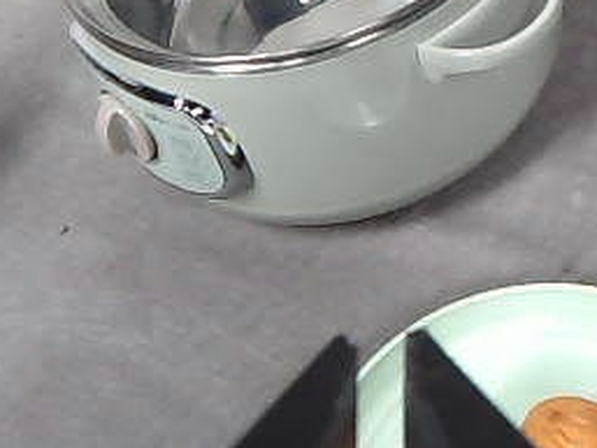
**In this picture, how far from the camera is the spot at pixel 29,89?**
67.6cm

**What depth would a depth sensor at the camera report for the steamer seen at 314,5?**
60.4cm

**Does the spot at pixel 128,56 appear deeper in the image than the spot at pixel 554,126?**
no

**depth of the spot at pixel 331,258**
54.0cm

